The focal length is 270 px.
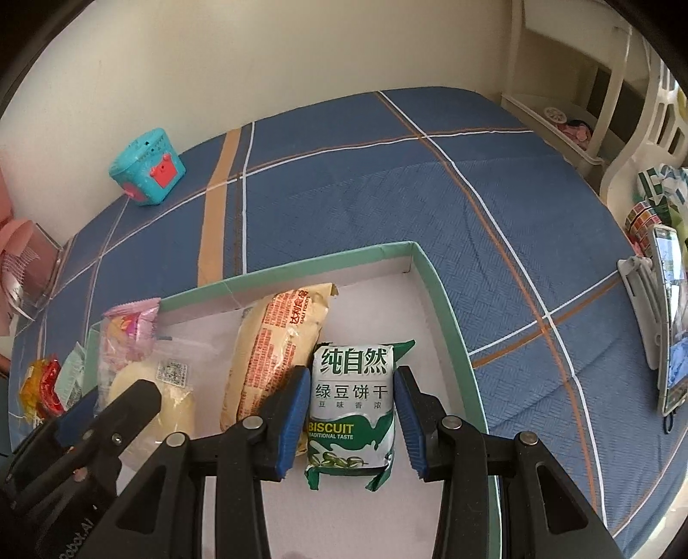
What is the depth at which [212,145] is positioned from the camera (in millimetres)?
307

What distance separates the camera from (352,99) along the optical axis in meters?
0.313

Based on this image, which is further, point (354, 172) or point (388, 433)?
point (354, 172)

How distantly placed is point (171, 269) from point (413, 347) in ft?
0.710

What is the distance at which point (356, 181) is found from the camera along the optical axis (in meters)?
0.218

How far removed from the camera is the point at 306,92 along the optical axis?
303 millimetres

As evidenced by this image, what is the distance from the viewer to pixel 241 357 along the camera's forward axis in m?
0.113

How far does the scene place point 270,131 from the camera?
0.291 m

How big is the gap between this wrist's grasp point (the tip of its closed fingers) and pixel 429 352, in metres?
0.050

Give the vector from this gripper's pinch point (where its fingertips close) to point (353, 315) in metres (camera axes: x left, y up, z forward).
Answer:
(-0.002, 0.029, 0.035)

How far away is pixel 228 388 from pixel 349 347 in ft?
0.203

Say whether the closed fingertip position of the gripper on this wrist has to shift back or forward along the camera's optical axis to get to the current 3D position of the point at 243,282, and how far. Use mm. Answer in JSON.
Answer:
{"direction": "forward", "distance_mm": 28}

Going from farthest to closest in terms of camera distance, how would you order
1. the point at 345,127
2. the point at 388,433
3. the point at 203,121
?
1. the point at 203,121
2. the point at 345,127
3. the point at 388,433

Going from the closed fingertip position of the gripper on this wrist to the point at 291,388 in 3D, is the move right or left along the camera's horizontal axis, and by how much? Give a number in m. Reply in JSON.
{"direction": "left", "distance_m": 0.024}

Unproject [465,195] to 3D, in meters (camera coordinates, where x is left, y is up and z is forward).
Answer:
(-0.101, 0.094, 0.200)

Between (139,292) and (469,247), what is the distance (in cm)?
29.7

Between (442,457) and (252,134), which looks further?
(252,134)

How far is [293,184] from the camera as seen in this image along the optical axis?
0.741 feet

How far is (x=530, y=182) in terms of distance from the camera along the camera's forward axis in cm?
20.3

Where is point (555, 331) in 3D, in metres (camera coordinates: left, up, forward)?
(-0.144, -0.020, 0.142)

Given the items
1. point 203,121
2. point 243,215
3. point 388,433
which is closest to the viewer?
point 388,433

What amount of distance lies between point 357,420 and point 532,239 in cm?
19.2

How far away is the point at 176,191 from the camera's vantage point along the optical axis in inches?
10.51

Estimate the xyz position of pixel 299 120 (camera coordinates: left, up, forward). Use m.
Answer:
(0.068, 0.249, 0.294)

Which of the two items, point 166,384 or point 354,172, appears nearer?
point 166,384

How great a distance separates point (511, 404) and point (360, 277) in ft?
0.411
